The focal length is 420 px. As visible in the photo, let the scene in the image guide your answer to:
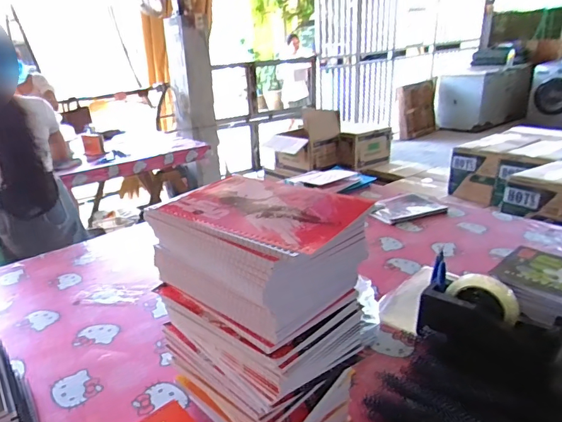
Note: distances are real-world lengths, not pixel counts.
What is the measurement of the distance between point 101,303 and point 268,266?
0.67 meters

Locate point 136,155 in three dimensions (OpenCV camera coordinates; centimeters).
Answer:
(-81.9, -30.4, 230.6)

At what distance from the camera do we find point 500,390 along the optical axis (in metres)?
0.66

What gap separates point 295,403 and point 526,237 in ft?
3.06

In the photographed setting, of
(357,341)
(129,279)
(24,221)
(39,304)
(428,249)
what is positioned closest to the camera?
(357,341)

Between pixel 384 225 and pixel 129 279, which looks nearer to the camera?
pixel 129 279

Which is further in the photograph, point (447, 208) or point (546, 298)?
point (447, 208)

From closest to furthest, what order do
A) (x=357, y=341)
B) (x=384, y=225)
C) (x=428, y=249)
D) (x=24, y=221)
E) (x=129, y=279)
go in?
(x=357, y=341)
(x=129, y=279)
(x=428, y=249)
(x=384, y=225)
(x=24, y=221)

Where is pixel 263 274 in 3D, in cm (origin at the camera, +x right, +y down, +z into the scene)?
(-1.7, 5.5, 36.2)

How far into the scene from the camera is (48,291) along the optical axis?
3.074ft

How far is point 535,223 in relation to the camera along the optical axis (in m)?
1.24

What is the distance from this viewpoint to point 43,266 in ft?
3.48

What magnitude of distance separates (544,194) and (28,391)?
195.9cm

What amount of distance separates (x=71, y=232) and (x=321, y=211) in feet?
5.40

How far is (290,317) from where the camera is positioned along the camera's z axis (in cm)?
40.9

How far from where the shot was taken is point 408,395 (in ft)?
2.04

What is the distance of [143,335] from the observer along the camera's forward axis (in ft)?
2.56

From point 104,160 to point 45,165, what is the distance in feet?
2.19

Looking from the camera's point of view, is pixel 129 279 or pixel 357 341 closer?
pixel 357 341

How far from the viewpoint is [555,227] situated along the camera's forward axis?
1.20 metres

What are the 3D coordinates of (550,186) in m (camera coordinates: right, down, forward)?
(1.066, -0.088, 1.863)

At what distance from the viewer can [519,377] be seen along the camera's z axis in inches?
26.10

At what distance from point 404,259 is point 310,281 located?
717 mm
